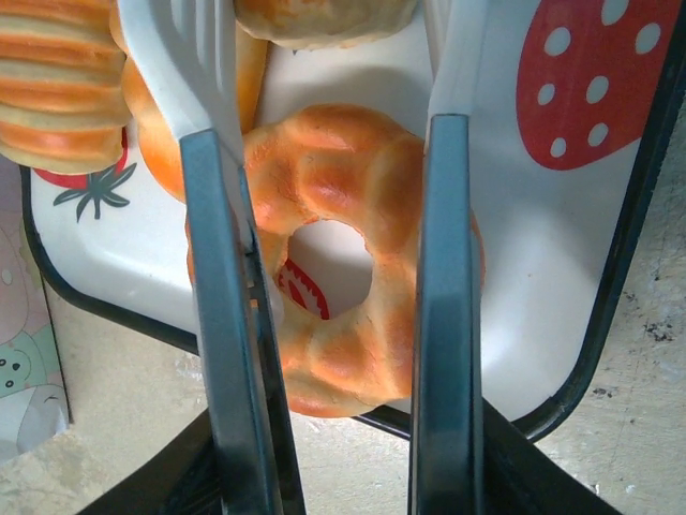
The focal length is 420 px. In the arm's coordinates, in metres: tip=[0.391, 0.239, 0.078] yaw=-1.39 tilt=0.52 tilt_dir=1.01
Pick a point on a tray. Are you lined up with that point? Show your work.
Tray: pixel (568, 258)
Spot straight below the gripper: (349, 398)
Offset right in the picture ≈ 0.047 m
Offset up in the picture ≈ 0.026 m
Picture right, in the arm's axes = (cos(yaw), sin(yaw)) = (cos(-1.39), sin(-1.39)) = (0.180, -0.984)
Picture up, in the arm's axes = (-sin(yaw), cos(yaw)) = (0.984, 0.180)
Move = offset right × picture right + offset up × picture up = 0.047 × (0.180, -0.984) + 0.026 × (0.984, 0.180) = (0.034, -0.042) m
Target = tip + move = (0.391, 0.239) + (0.034, -0.042) = (0.425, 0.197) m
Distance to move = √(0.034² + (-0.042)²) = 0.054 m
Lined up (within 0.02 m)? 0.054 ≥ 0.02, so no
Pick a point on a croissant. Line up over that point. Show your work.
Croissant: pixel (54, 97)
Spot straight below the gripper: (349, 398)
Offset right in the picture ≈ -0.138 m
Offset up in the picture ≈ 0.086 m
Picture right, in the arm's axes = (cos(yaw), sin(yaw)) = (cos(-1.39), sin(-1.39)) = (0.180, -0.984)
Picture up, in the arm's axes = (-sin(yaw), cos(yaw)) = (0.984, 0.180)
Move = offset right × picture right + offset up × picture up = -0.138 × (0.180, -0.984) + 0.086 × (0.984, 0.180) = (0.060, 0.151) m
Target = tip + move = (0.391, 0.239) + (0.060, 0.151) = (0.451, 0.390) m
Distance to move = √(0.060² + 0.151²) = 0.162 m
Lined up before moving (within 0.02 m)? 0.162 ≥ 0.02, so no
